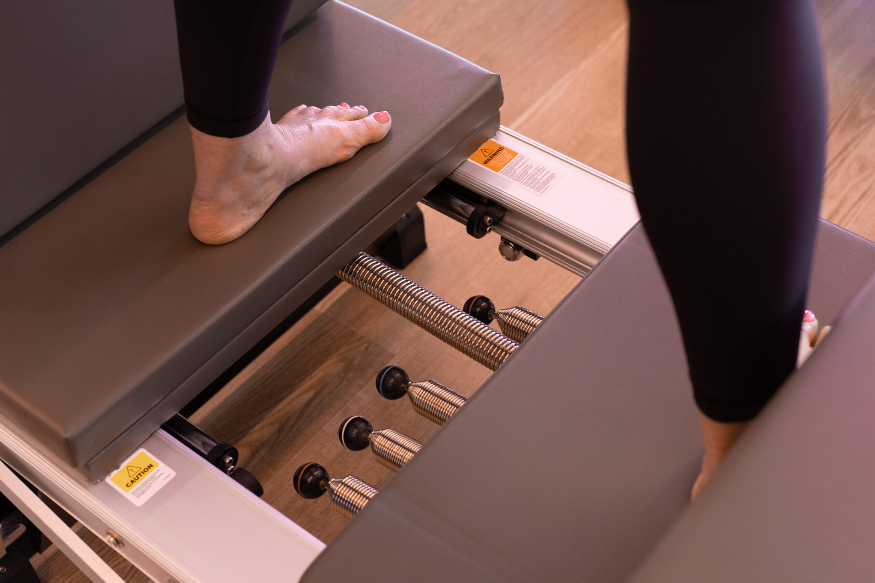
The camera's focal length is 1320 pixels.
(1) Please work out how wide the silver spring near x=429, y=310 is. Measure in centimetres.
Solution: 3.4 centimetres
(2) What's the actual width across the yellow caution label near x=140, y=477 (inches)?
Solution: 2.2 inches
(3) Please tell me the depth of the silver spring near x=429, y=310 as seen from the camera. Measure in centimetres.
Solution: 134.2 centimetres
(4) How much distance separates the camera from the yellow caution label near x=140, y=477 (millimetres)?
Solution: 1207 millimetres
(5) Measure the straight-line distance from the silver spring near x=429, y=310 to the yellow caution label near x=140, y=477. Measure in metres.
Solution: 0.332 metres
